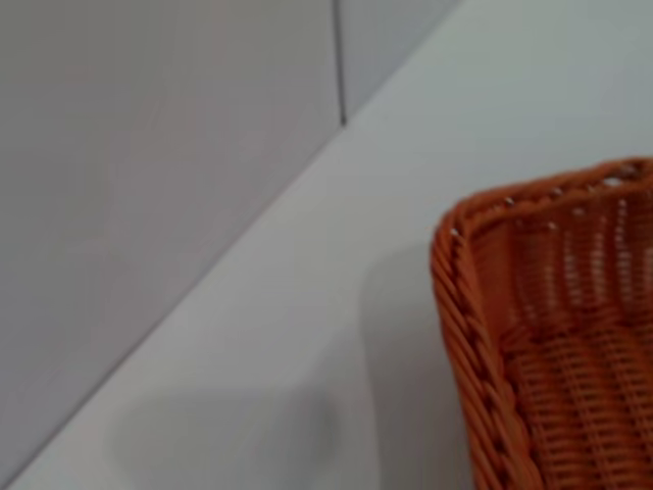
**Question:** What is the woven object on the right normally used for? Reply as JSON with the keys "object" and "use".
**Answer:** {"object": "basket", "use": "holding or carrying things"}

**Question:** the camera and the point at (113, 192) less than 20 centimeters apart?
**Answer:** No

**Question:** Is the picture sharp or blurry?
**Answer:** It is rather blurry and soft.

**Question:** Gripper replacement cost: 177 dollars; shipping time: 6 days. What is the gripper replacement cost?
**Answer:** 177 dollars

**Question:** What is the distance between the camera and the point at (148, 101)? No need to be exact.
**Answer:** 27 centimeters

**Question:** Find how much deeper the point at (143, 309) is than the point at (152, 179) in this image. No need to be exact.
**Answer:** 5 centimeters

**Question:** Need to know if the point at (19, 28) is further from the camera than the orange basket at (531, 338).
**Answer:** No

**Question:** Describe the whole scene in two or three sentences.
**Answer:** An orange-brown woven basket, only partly in view, sits on a plain white surface at the right side of the photo. To the upper left is a light grey panel with a dark seam running down to its edge. Soft grey shadows fall across the white surface.

